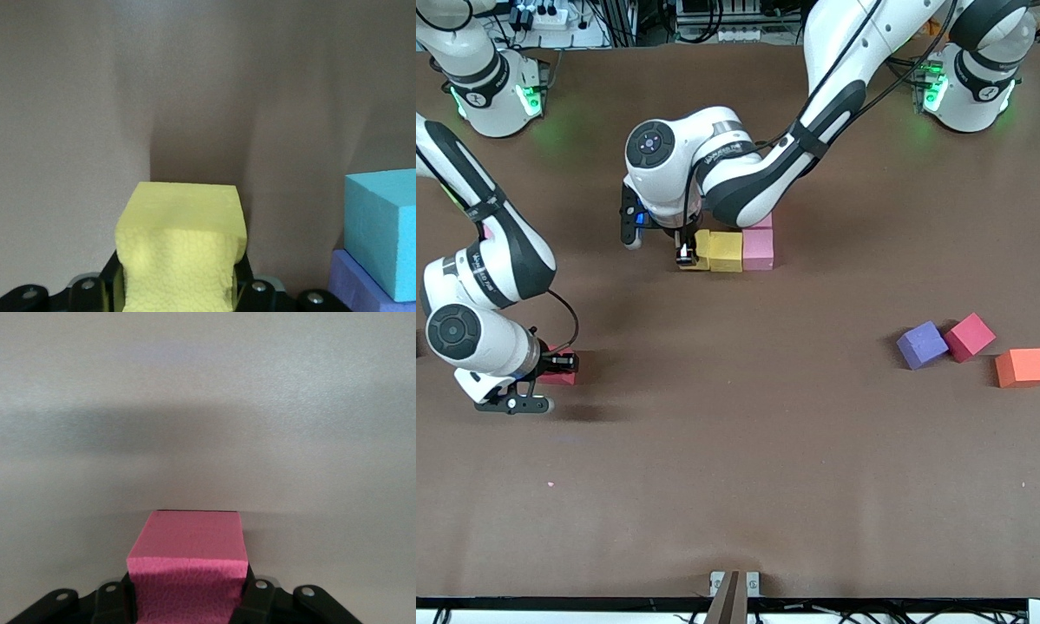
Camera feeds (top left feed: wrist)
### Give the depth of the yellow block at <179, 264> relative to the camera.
Approximately 5.2in.

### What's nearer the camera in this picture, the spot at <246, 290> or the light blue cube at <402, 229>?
That's the spot at <246, 290>.

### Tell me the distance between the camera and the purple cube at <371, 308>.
Around 7.4in.

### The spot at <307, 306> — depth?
The depth is 4.1in.

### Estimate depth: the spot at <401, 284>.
Somewhere near 6.9in.

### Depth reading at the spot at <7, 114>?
Roughly 7.6in.

